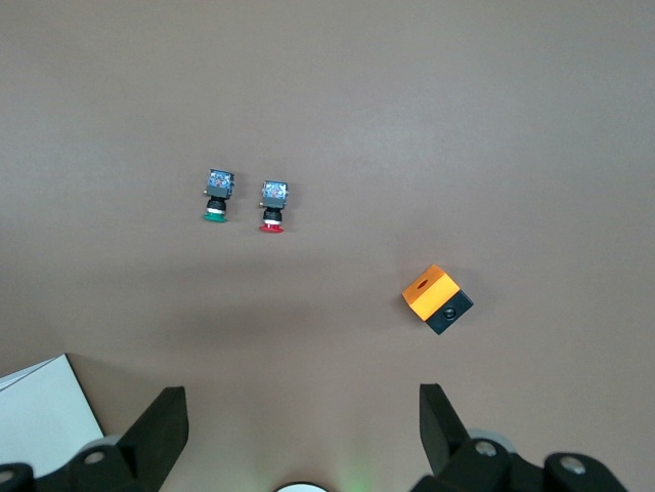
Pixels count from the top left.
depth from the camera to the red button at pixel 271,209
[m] Around 0.622 metres.
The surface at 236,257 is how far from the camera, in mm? I'd say 655 millimetres.
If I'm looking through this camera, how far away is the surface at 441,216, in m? Around 0.641 metres.
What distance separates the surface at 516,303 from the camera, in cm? That's 66.0 centimetres.
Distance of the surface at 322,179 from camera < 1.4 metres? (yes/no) Yes
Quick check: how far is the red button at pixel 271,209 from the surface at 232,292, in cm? 15.8 centimetres or so.
